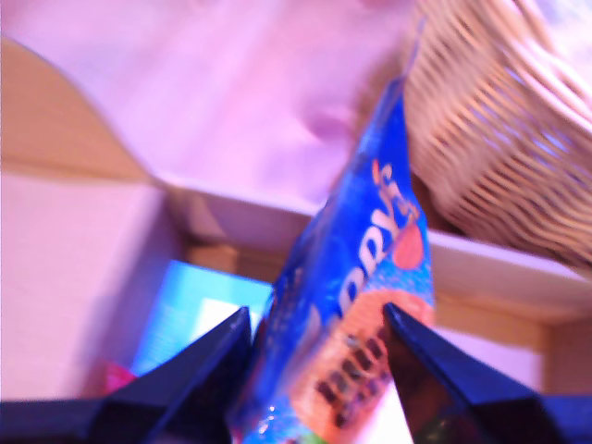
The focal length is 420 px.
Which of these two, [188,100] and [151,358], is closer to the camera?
[151,358]

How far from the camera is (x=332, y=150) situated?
257 millimetres

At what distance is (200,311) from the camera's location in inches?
8.25

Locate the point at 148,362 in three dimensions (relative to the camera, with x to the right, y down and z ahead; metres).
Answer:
(-0.073, 0.064, 0.199)

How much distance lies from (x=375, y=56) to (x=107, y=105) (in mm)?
177

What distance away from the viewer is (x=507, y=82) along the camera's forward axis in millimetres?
153

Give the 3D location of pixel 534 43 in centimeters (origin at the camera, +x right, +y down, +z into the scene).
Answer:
(7.9, -6.2, 14.3)

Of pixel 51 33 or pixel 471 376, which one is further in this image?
pixel 51 33

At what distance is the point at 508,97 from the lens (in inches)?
6.08

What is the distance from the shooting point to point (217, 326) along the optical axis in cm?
11.6

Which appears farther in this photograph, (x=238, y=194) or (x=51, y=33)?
(x=51, y=33)

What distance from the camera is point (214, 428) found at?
3.88 inches

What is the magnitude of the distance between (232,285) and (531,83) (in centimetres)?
15.6

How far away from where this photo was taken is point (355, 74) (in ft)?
0.92

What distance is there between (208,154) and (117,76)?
83 millimetres

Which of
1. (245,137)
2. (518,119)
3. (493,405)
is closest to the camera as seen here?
(493,405)

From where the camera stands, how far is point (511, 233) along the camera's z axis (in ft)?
0.64

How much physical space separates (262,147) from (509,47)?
0.478 feet

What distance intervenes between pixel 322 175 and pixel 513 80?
120 millimetres

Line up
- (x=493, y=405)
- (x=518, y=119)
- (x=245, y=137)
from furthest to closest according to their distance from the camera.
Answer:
(x=245, y=137)
(x=518, y=119)
(x=493, y=405)

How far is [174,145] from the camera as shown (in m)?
0.25

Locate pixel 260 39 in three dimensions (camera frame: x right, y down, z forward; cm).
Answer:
(-2.9, -12.8, 28.7)

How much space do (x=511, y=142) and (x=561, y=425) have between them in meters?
0.13
